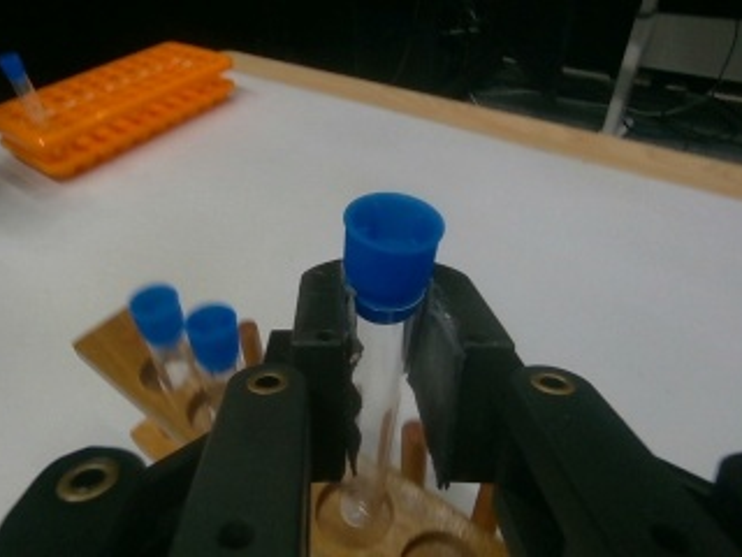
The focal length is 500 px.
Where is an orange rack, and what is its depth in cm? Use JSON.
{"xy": [117, 103], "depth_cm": 50.0}
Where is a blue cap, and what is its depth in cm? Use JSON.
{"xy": [209, 323], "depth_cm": 15.5}
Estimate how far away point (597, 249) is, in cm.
35.5
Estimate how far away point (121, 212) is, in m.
0.439
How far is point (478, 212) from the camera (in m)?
0.398
